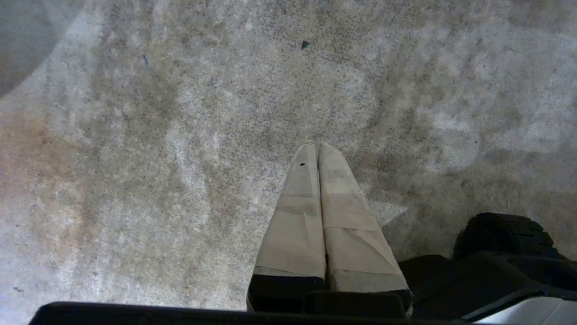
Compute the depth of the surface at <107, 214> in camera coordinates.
Approx. 52.9 centimeters
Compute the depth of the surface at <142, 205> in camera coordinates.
Approx. 52.1 centimeters
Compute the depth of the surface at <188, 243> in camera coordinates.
Approx. 53.7 centimeters
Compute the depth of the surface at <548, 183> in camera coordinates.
Approx. 49.3 centimeters
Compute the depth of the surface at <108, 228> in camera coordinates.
Approx. 53.7 centimeters
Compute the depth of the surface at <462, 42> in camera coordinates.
Approx. 44.1 centimeters
